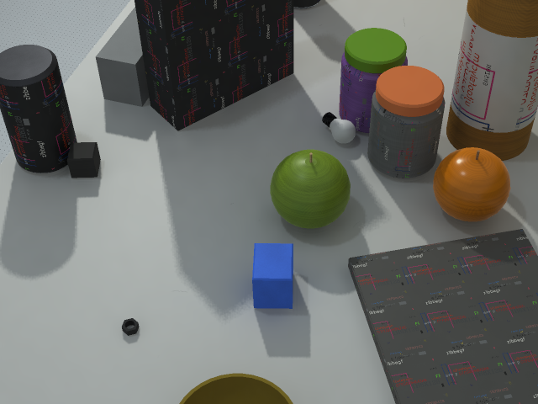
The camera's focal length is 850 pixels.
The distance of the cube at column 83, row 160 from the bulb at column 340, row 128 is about 26.9cm.
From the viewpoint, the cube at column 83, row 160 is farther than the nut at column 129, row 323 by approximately 11.7cm.
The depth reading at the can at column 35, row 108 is 82.8cm.
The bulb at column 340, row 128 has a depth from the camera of 89.8cm.
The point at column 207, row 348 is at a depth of 73.3cm.
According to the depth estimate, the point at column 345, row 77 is 89.0cm from the camera.
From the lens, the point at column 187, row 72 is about 89.2cm away.
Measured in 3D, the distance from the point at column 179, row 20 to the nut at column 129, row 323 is 30.5cm.
